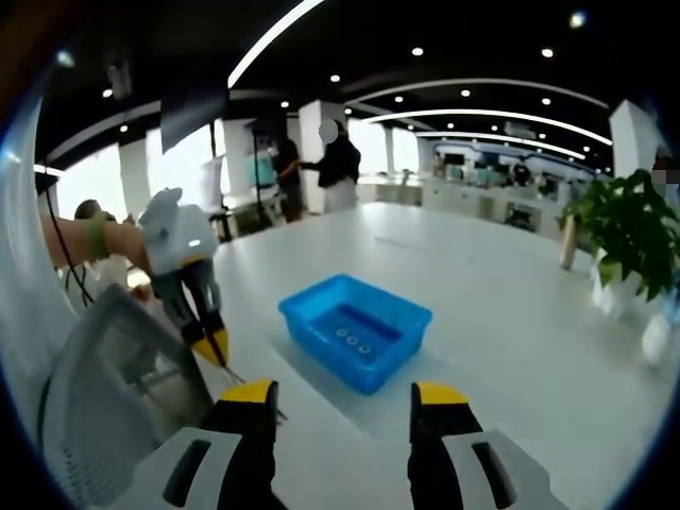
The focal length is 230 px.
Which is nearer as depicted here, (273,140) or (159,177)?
(273,140)

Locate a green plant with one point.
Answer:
[626, 230]

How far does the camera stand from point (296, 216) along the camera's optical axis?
103.49 inches

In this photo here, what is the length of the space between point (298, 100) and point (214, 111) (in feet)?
12.371

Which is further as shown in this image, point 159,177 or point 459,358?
point 159,177

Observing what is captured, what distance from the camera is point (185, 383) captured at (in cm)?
22.0

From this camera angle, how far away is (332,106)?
10.965 feet

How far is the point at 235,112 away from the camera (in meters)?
3.127

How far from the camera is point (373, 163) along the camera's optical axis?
4.987 metres

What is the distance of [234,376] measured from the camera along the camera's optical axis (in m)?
0.240

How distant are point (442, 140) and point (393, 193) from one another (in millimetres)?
3434

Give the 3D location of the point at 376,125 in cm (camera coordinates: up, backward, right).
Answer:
(360.7, -465.0, 83.7)

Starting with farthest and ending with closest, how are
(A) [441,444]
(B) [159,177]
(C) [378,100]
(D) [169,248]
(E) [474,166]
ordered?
(E) [474,166] > (C) [378,100] > (B) [159,177] > (D) [169,248] > (A) [441,444]

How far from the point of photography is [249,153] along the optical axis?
1.808 meters

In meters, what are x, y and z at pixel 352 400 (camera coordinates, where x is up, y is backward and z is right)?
(-0.135, -0.213, 0.010)

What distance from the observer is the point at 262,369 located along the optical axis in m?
0.255

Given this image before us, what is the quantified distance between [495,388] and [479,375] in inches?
1.11

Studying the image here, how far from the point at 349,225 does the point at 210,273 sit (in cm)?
66.6
